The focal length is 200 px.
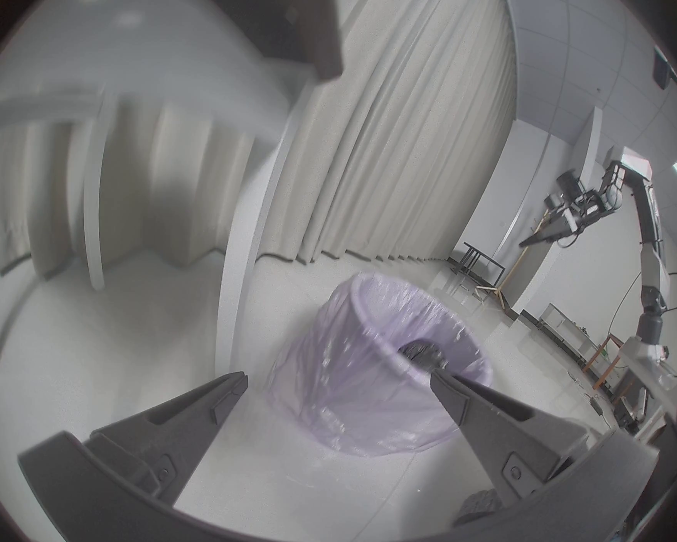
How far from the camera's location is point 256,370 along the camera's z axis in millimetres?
328

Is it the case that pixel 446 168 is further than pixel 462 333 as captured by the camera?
Yes

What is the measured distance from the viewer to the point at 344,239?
0.929m

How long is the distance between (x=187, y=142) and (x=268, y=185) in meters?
0.381

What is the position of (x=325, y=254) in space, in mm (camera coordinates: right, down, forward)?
(-66, -85, 997)

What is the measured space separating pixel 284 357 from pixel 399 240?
3.886ft

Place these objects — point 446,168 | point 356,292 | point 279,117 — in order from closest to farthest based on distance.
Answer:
point 279,117, point 356,292, point 446,168

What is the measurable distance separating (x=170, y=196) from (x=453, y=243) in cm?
310.5

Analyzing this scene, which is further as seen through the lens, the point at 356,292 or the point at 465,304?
the point at 465,304

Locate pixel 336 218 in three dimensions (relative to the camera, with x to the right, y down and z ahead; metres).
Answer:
(-0.009, -0.233, 0.868)

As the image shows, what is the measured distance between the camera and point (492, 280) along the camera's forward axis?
2.461 meters

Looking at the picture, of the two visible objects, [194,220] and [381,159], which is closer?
[194,220]

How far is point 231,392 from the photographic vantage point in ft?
0.247

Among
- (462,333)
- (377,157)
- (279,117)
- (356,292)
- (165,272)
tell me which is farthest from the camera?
(377,157)

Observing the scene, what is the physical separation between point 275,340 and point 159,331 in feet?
0.794

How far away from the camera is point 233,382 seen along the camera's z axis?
0.078 meters

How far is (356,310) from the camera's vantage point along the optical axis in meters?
0.206

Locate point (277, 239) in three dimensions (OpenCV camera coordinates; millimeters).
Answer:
(-214, -110, 680)

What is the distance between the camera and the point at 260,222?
0.571ft

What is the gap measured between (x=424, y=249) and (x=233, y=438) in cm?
196.6

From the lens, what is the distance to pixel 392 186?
960mm

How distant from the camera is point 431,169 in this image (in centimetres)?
111.4

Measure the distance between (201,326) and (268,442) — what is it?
10.21 inches
